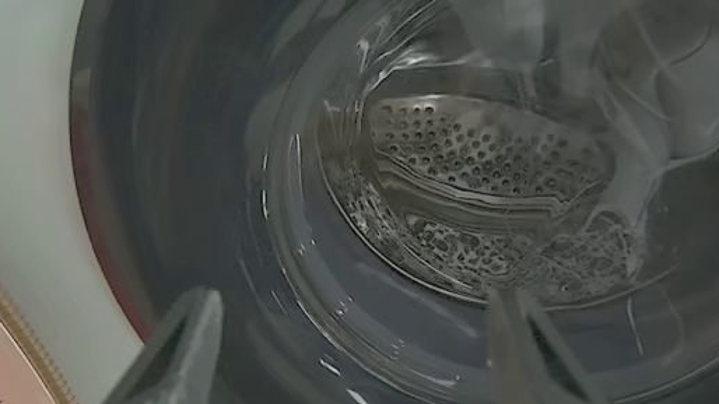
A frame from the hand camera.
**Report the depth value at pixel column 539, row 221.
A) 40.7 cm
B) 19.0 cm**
A)

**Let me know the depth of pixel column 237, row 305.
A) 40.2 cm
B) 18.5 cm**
A)

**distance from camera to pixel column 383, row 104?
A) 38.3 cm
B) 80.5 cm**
A)

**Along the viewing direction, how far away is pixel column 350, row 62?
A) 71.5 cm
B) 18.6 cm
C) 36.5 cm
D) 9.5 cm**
C)

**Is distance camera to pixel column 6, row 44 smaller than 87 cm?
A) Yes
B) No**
A)

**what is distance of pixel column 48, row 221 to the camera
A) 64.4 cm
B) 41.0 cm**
B)

